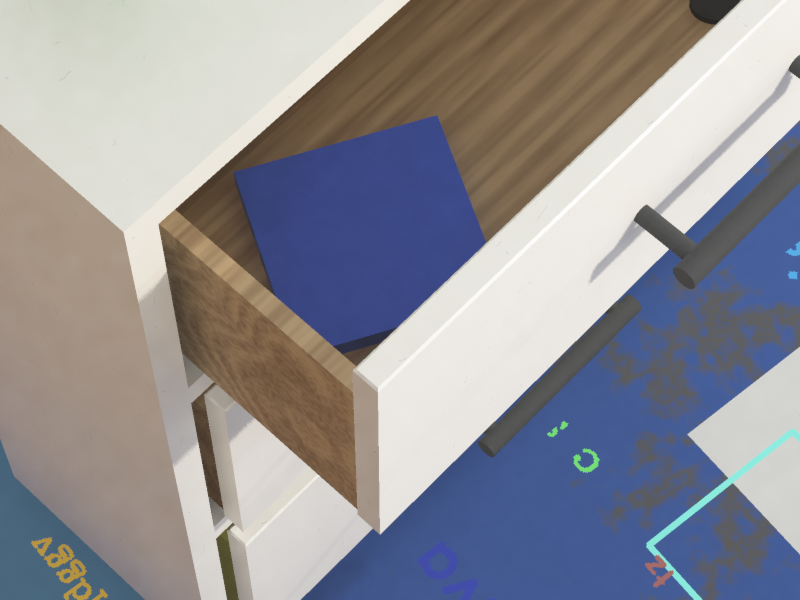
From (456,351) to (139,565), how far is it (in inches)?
15.84

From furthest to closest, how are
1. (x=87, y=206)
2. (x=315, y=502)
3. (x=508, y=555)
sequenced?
(x=508, y=555), (x=315, y=502), (x=87, y=206)

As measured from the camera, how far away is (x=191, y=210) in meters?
1.00

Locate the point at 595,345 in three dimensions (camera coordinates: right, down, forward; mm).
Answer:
(99, 23, 1236)

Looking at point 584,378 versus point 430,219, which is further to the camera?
point 584,378

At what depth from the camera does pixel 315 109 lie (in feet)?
3.36

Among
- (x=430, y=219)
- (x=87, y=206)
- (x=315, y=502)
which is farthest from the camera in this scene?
(x=315, y=502)

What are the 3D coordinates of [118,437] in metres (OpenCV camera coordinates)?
(-0.121, 0.059, 1.051)

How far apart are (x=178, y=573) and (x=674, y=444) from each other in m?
0.30

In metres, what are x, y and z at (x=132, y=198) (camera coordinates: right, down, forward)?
(-0.092, -0.035, 0.834)

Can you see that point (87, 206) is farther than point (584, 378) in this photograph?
No

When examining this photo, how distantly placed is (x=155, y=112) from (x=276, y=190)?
0.15m

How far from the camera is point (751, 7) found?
35.00 inches

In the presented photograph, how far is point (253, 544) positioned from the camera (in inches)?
44.43

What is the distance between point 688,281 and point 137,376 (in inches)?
8.56

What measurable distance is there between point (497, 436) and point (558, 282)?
319 mm

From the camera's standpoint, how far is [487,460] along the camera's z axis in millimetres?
1304

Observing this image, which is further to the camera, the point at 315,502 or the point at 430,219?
the point at 315,502

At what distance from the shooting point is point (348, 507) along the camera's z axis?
1209 mm

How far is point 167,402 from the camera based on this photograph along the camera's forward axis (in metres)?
0.96

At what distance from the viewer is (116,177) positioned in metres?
0.84

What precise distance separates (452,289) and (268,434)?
227mm

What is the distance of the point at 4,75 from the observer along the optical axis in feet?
2.81
